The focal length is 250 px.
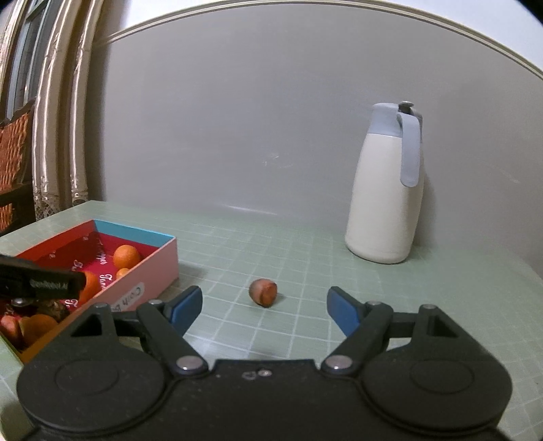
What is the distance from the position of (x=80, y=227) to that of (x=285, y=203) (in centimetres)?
40.1

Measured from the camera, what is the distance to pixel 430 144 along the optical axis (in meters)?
0.419

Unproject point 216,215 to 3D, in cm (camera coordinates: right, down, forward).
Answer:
(-11.0, -3.4, 57.0)

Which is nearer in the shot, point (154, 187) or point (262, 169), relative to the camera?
point (262, 169)

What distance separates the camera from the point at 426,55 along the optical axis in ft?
1.172

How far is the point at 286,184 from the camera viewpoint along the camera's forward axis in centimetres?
52.9

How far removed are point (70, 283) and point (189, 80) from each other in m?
0.550

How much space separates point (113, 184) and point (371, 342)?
0.793 metres

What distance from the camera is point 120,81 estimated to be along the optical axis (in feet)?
1.833

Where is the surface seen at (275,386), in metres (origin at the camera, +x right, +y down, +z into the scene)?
(0.002, 0.035, 0.049)

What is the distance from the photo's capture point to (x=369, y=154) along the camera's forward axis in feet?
1.206

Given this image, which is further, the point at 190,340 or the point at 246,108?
the point at 246,108

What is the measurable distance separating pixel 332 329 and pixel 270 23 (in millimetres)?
598

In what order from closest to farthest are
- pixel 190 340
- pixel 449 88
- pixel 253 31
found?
1. pixel 190 340
2. pixel 449 88
3. pixel 253 31

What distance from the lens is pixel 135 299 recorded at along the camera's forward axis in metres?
0.227

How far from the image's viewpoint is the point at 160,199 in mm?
628

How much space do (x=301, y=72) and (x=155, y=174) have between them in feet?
1.434

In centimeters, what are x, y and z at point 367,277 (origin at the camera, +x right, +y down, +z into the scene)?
(15.3, 7.0, 35.0)

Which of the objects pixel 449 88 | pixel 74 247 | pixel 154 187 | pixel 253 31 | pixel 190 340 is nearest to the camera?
pixel 190 340

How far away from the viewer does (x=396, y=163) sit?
0.334m

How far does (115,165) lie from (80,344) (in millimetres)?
742

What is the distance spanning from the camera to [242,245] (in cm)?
43.4

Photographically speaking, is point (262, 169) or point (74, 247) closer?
point (74, 247)
